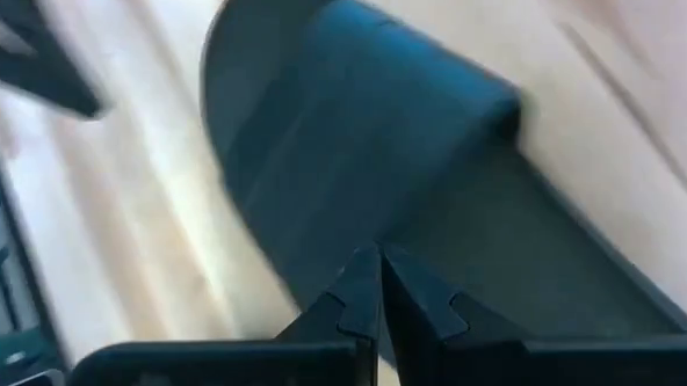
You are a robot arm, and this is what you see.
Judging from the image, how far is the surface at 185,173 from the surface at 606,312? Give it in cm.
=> 22.6
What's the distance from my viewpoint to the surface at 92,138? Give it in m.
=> 0.264
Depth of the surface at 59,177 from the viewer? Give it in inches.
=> 10.9
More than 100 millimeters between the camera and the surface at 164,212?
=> yes
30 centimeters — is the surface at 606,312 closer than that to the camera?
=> yes
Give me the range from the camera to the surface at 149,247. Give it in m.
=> 0.244
